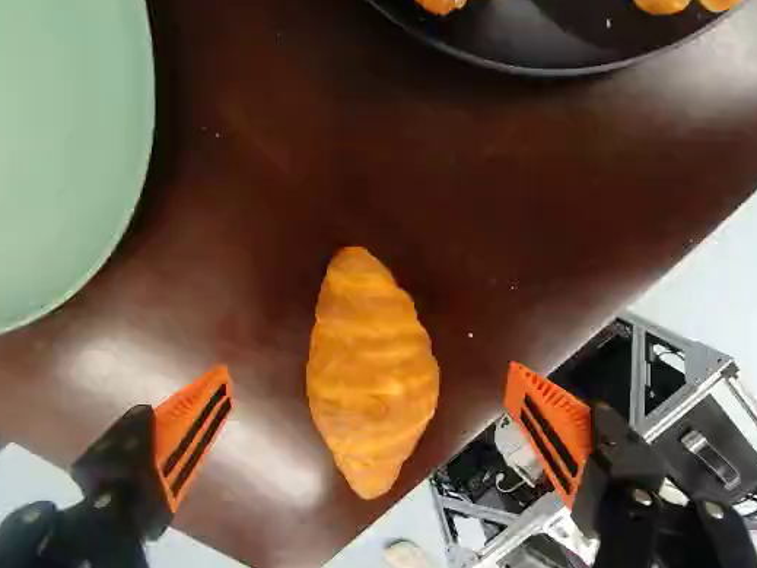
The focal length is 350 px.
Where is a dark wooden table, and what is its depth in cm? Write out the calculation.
Location: (254, 203)
Opposite edges: (156, 24), (608, 316)
Apparent size = √((608 - 156)² + (316 - 24)²) = 538 px
Actual size ≈ 27.1 cm
Depth = focal length · actual size / apparent size = 350 · 27.1 / 538 = 17.6 cm
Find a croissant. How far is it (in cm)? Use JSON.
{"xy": [372, 373], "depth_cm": 15.9}
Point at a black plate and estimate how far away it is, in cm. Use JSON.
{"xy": [553, 50], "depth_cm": 15.2}
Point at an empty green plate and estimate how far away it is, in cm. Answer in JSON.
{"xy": [13, 130], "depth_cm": 14.7}
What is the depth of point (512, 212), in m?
0.182
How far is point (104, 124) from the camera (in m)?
0.147
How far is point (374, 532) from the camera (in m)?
1.348
